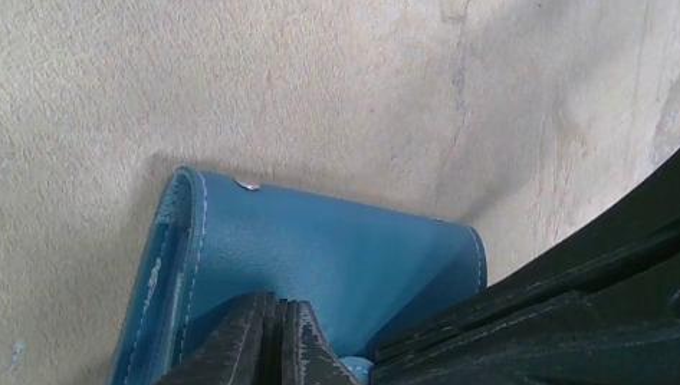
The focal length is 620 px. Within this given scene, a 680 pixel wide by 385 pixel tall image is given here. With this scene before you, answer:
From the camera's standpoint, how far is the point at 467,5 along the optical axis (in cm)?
20.4

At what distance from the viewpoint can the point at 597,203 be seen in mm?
277

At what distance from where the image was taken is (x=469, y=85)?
0.210 meters

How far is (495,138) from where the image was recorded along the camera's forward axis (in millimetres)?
224

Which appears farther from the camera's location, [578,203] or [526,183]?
[578,203]

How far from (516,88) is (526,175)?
3.5 centimetres

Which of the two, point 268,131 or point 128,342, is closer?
point 128,342

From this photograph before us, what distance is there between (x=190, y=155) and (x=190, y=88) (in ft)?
0.053

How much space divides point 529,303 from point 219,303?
7.3 cm

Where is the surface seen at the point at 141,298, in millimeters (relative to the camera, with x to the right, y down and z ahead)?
(-47, 25, 143)

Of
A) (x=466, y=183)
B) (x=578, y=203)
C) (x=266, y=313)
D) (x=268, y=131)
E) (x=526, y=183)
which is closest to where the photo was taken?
(x=266, y=313)

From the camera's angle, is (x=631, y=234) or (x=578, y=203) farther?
(x=578, y=203)

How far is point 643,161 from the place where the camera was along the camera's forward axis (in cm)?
29.7

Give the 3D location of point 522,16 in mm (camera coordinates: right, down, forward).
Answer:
(64, -62, 222)

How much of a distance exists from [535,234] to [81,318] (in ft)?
0.584

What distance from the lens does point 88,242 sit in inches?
5.40

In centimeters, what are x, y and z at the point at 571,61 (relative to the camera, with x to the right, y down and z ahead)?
(9.0, -5.1, 24.6)

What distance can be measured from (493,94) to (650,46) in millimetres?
111

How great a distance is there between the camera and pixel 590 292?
0.139 meters

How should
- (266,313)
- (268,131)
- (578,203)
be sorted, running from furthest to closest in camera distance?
1. (578,203)
2. (268,131)
3. (266,313)

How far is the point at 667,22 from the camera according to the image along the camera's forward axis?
0.950 feet

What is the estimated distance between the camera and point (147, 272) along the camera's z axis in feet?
0.468

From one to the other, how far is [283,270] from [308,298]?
0.44 inches
